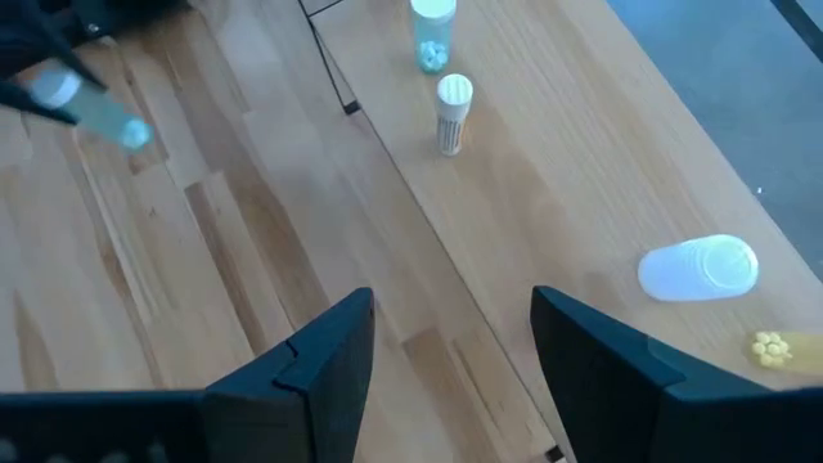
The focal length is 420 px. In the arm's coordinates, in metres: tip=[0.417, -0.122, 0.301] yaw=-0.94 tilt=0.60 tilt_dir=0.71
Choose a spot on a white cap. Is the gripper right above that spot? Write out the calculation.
White cap: pixel (455, 90)
Spot straight below the gripper: (446, 327)
Error right in the image: about 0.003 m
Error up in the image: about 0.114 m
Image right, in the arm's axes = (cos(yaw), sin(yaw)) = (cos(-0.94), sin(-0.94)) = (0.590, -0.808)
Image up, in the arm's axes = (-sin(yaw), cos(yaw)) = (0.808, 0.590)
Move = error right * image right + error up * image up = 0.003 * (0.590, -0.808) + 0.114 * (0.808, 0.590) = (0.094, 0.065) m
Goal = tip + move = (0.417, -0.122) + (0.094, 0.065) = (0.511, -0.057) m
Distance to move = sqrt(0.094^2 + 0.065^2) = 0.114 m
Lined up (within 0.02 m)? 0.114 >= 0.02, so no
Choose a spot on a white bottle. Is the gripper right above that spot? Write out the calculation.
White bottle: pixel (704, 269)
Spot straight below the gripper: (446, 327)
Error right in the image: about 0.126 m
Error up in the image: about 0.025 m
Image right, in the arm's axes = (cos(yaw), sin(yaw)) = (cos(-0.94), sin(-0.94)) = (0.590, -0.808)
Image up, in the arm's axes = (-sin(yaw), cos(yaw)) = (0.808, 0.590)
Move = error right * image right + error up * image up = 0.126 * (0.590, -0.808) + 0.025 * (0.808, 0.590) = (0.095, -0.087) m
Goal = tip + move = (0.417, -0.122) + (0.095, -0.087) = (0.512, -0.209) m
Distance to move = sqrt(0.095^2 + (-0.087)^2) = 0.129 m
Lined up (within 0.02 m)? 0.129 >= 0.02, so no
